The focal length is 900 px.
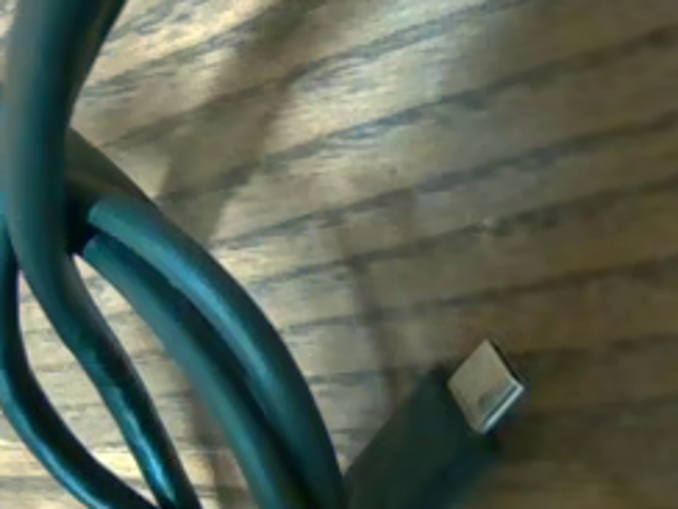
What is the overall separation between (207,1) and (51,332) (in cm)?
5.4

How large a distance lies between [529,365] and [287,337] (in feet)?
0.098

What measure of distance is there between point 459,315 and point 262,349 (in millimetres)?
27

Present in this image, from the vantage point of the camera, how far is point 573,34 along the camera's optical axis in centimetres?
8.3

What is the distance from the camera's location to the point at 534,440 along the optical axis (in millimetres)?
95

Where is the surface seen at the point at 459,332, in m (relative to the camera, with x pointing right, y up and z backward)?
(0.013, -0.008, -0.097)

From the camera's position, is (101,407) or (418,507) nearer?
(418,507)

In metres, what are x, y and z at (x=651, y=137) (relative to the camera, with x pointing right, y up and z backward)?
(0.028, 0.011, -0.082)

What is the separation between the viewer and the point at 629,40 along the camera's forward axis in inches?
3.19

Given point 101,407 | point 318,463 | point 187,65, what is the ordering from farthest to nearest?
point 101,407 → point 187,65 → point 318,463

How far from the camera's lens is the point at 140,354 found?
0.392ft

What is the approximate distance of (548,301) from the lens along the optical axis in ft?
0.298

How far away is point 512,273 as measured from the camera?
0.092 metres

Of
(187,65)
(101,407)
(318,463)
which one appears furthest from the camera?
(101,407)

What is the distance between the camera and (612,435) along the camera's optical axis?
9.1 centimetres

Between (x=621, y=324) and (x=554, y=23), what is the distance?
2.9 centimetres

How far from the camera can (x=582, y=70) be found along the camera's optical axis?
8.4 centimetres

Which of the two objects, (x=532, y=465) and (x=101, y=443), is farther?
(x=101, y=443)

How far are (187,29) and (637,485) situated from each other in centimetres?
7.0

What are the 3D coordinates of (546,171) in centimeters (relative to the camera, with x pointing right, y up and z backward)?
(2.0, 0.8, -8.8)

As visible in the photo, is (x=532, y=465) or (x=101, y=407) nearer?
(x=532, y=465)

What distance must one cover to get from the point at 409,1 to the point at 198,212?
1.46 inches

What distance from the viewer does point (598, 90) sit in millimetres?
83
